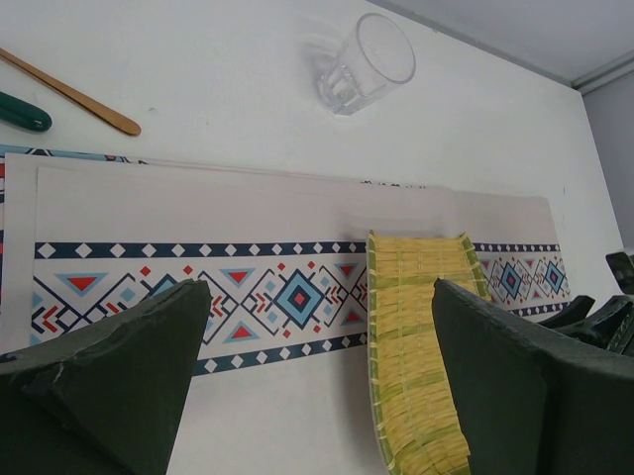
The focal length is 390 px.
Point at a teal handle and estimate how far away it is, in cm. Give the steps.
Pixel: (18, 113)
Edges: (19, 125), (28, 102)
Apparent size = sqrt((28 - 19)^2 + (125 - 102)^2) = 25 px
Real size: about 1.5 cm
Depth = focal length * real size / apparent size = 390 * 1.5 / 25 = 23.4 cm
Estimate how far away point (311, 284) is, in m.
0.310
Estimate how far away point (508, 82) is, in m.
0.568
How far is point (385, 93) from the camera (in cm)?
33.2
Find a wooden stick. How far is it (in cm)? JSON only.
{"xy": [95, 108], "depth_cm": 25.2}
